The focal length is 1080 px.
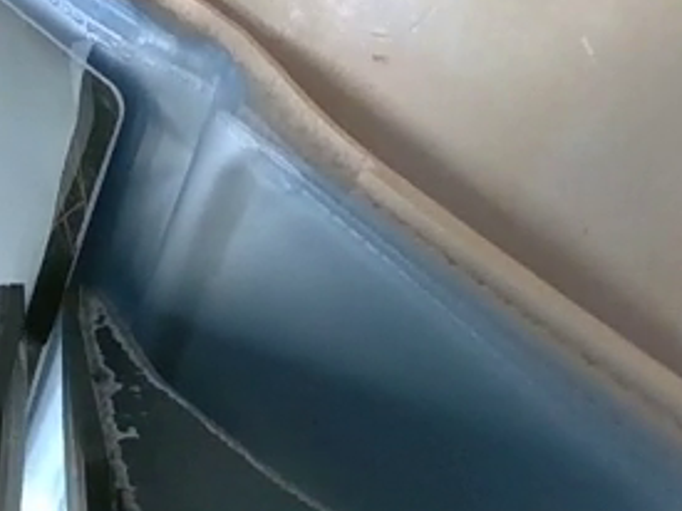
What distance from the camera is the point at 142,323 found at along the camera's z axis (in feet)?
0.46

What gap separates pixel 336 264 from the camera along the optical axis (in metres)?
0.12

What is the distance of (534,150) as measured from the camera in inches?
4.31

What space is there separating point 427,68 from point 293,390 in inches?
1.59

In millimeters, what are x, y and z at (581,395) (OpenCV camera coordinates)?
(22, 13, 111)

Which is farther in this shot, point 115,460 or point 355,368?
point 355,368

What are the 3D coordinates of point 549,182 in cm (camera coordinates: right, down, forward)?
(1.9, -0.7, 11.0)

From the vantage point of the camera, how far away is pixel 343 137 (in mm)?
120

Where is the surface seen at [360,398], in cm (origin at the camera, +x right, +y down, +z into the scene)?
(0.1, 1.6, 12.4)

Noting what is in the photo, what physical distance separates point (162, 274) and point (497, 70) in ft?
0.16

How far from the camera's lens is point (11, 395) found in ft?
0.38

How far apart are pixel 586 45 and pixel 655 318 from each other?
0.03m

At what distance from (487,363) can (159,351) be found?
0.145 ft

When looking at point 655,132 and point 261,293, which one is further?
point 261,293

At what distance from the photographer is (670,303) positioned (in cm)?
10.7

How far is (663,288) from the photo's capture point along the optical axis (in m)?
0.11

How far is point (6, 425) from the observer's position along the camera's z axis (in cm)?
11.1

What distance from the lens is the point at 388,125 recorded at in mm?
117

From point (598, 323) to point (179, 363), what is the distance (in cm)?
5.2
